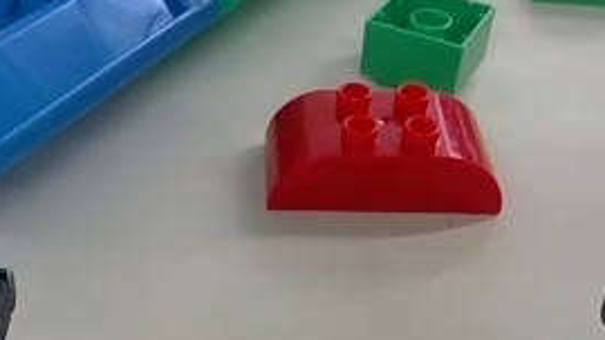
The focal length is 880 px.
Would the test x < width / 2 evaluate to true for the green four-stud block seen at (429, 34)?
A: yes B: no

B

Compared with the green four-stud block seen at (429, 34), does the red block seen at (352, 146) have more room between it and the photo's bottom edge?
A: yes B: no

B

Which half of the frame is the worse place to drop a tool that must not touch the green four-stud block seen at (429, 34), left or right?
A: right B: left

A

